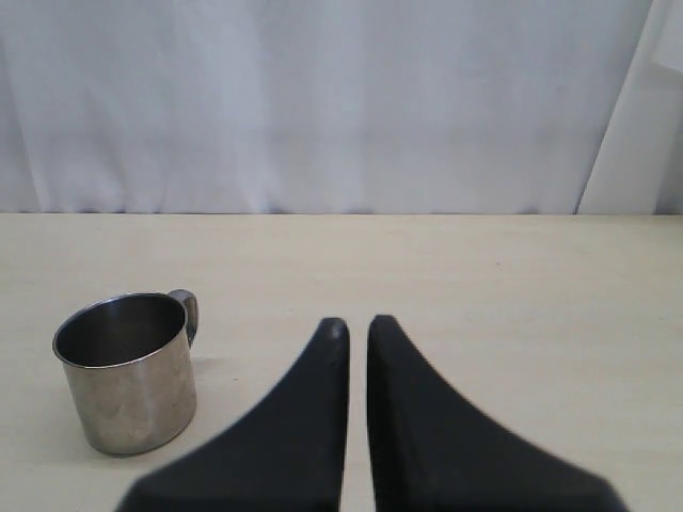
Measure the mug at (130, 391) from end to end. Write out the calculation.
Real span ≈ 11.0 cm
Edge pixels: (122, 295), (136, 452)
Apparent span = √((136 - 122)² + (452 - 295)²) = 158 px
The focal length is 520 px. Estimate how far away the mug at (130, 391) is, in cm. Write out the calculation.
Depth = focal length · real span / apparent span = 520 · 11.0 / 158 = 36.2 cm
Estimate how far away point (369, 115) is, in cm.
66.1
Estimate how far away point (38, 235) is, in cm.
66.4
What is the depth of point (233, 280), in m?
0.570
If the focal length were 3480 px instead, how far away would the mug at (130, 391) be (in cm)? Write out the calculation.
Depth = focal length · real span / apparent span = 3480 · 11.0 / 158 = 242.3 cm
